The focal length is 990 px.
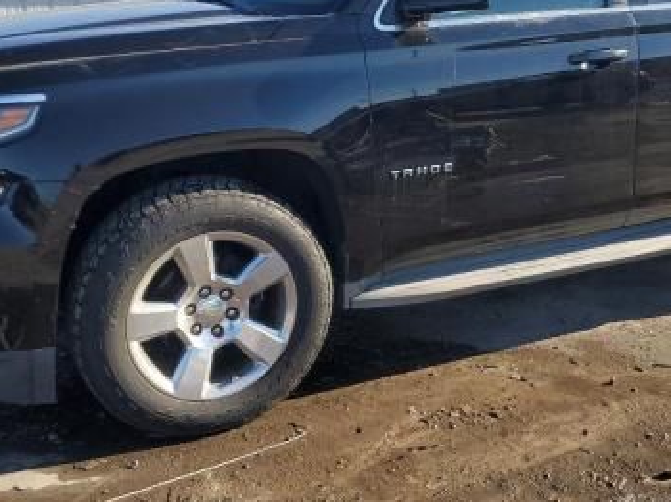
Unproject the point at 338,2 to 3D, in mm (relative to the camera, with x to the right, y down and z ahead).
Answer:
(11, -965, 3792)

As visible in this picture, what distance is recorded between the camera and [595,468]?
3416 millimetres

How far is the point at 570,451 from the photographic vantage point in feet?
11.6

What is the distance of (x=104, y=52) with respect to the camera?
3.39m

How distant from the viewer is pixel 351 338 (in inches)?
185

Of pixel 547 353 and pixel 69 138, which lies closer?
pixel 69 138

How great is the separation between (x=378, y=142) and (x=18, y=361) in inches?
58.8

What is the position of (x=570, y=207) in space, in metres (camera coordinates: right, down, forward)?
(1.03, -0.19, 4.26)

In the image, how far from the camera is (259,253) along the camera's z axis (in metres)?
3.67

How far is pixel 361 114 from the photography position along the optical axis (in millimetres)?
3683

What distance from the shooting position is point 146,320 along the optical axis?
3.53m

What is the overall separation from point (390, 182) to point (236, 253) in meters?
0.65

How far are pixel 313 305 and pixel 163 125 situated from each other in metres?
0.90

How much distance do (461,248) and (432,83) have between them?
717 millimetres

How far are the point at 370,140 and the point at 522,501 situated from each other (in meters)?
1.41

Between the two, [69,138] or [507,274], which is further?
[507,274]

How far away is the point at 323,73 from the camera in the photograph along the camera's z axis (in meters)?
3.62

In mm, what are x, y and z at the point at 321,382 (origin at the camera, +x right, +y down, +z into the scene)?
(-58, 553, 4217)

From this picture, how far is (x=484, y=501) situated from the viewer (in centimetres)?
324

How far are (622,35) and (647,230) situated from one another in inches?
37.5

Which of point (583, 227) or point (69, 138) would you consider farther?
point (583, 227)
